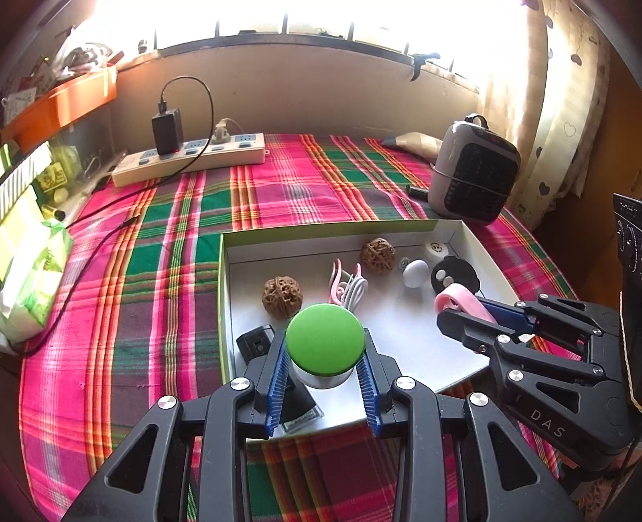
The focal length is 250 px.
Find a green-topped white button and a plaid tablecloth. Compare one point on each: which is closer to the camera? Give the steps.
Green-topped white button: pixel (325, 345), depth ≈ 9.9 cm
Plaid tablecloth: pixel (161, 281), depth ≈ 18.3 cm
Compare the depths: 9.9 < 18.3
Closer: green-topped white button
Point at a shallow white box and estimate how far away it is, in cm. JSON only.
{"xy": [349, 231], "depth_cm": 20.9}
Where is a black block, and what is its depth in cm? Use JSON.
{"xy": [257, 343], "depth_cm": 14.1}
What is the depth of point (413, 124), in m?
0.52
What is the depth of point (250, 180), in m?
0.30
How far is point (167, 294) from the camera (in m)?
0.18
